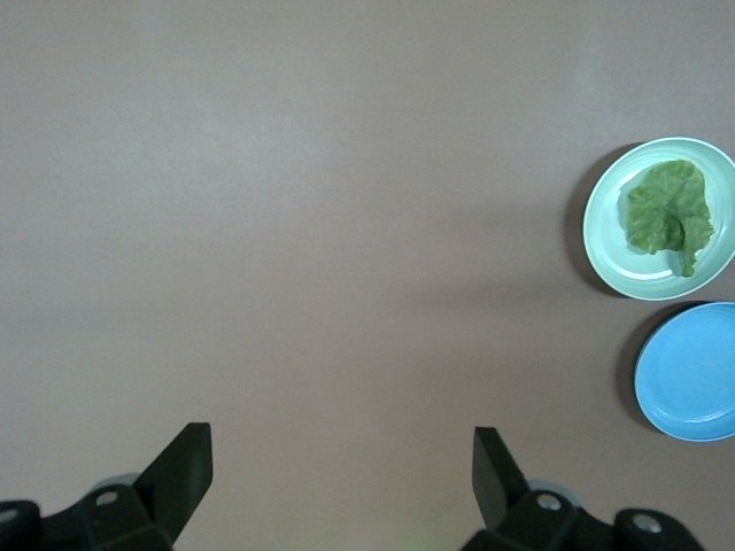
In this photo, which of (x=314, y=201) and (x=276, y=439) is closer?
(x=314, y=201)

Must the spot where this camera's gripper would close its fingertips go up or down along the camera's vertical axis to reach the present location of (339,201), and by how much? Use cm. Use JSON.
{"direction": "up", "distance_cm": 16.1}

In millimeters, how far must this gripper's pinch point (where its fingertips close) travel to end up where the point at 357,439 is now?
491

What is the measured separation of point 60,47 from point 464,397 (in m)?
0.669

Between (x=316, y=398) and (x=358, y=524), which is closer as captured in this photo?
(x=316, y=398)

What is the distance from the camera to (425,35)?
0.519 meters

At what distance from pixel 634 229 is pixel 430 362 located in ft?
1.018

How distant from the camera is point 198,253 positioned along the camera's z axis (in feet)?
1.887

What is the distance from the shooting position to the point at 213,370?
1.997 feet

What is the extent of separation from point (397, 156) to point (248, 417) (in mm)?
408

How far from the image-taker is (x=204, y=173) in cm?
55.4

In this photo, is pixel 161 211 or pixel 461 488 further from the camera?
pixel 461 488

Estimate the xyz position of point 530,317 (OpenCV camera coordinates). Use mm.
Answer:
(210, 49, 588)

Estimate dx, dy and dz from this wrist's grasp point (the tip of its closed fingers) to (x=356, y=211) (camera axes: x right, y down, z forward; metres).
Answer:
(-0.008, -0.149, 0.397)

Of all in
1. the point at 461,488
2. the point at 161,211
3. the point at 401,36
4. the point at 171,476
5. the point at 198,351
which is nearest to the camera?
the point at 171,476

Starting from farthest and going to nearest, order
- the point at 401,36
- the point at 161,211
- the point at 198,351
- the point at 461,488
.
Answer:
the point at 461,488 > the point at 198,351 > the point at 161,211 > the point at 401,36

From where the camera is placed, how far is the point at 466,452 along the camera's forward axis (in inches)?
24.79

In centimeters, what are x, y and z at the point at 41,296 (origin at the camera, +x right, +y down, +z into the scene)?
(-44.0, 2.2, 58.9)

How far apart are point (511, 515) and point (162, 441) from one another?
0.649m

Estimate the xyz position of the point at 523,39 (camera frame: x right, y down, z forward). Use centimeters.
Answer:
(17.8, -28.3, 51.8)

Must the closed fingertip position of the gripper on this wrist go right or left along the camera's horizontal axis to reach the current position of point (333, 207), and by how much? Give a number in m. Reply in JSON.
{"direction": "left", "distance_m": 0.037}

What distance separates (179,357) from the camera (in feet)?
1.986

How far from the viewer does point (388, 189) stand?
556 millimetres

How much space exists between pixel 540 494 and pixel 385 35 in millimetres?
533

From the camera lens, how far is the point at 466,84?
529 mm

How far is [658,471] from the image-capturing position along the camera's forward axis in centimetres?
63.3

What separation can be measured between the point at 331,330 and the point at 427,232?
7.10 inches
